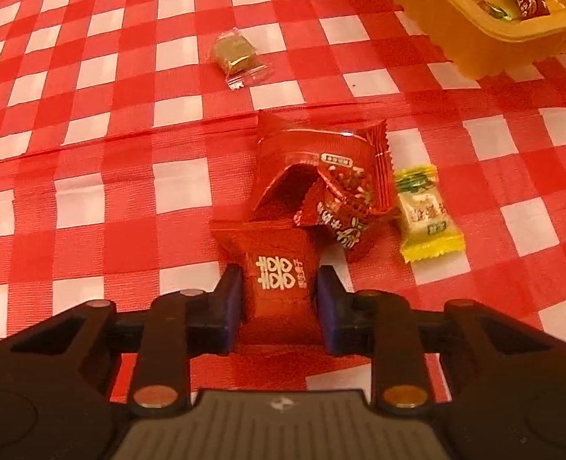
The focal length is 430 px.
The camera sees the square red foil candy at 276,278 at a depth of 148 millimetres.
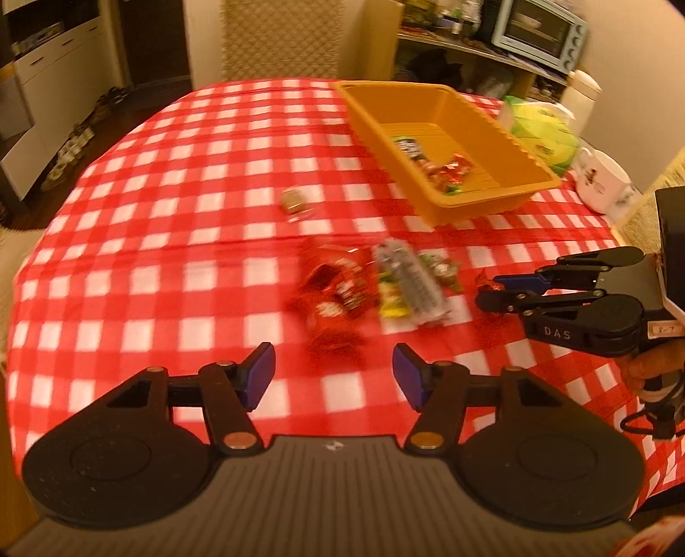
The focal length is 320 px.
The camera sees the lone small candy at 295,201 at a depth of 321 millimetres.
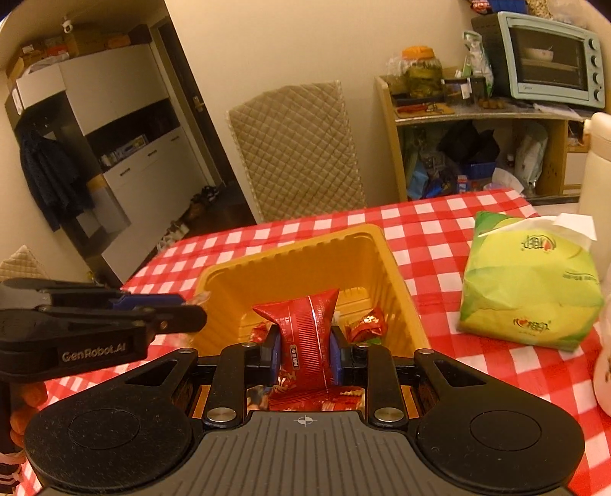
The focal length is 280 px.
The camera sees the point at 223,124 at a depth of 1165 millimetres.
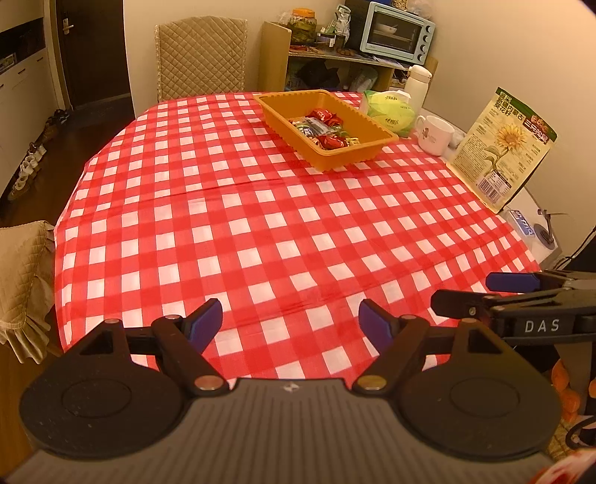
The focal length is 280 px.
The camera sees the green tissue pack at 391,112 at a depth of 627 millimetres.
